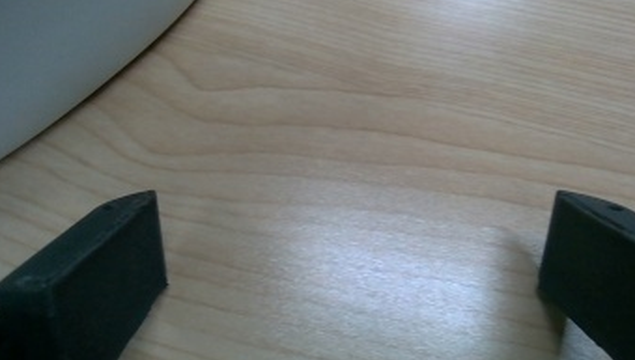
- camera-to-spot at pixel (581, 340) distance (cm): 9.3
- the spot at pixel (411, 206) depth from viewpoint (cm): 10.8
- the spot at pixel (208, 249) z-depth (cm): 10.3
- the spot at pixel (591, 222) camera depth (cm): 7.3
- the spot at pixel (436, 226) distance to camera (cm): 10.5
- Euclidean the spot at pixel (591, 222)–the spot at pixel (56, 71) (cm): 12.8
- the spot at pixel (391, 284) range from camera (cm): 9.9
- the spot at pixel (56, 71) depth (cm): 10.6
